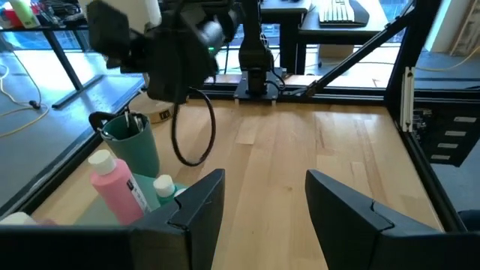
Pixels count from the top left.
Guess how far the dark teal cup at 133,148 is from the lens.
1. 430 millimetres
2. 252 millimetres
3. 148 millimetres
1

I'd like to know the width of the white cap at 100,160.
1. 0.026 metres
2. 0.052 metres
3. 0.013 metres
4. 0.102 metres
1

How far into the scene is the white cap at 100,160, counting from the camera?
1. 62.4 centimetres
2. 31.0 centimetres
2

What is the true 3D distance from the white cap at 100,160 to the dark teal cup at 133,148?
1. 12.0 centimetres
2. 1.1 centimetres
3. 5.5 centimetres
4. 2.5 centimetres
1

